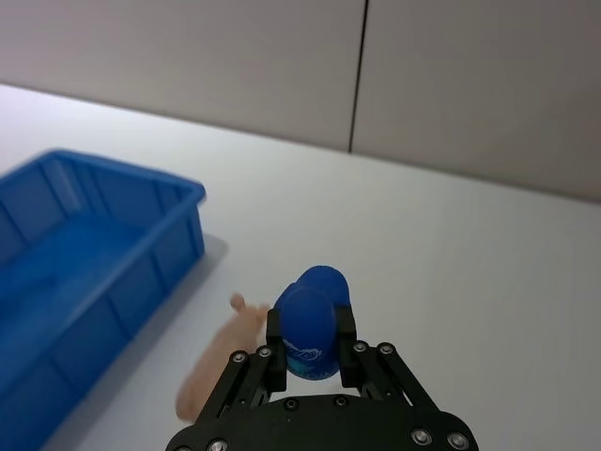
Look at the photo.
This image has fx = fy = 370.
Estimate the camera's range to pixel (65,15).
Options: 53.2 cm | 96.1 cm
53.2 cm

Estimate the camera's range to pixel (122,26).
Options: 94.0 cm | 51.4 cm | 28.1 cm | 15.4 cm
51.4 cm

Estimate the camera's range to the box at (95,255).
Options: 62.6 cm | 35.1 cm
35.1 cm

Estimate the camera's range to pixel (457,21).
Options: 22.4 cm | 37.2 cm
37.2 cm

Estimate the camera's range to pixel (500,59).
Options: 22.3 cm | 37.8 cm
37.8 cm

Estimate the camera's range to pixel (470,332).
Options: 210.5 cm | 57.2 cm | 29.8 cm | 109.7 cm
29.8 cm

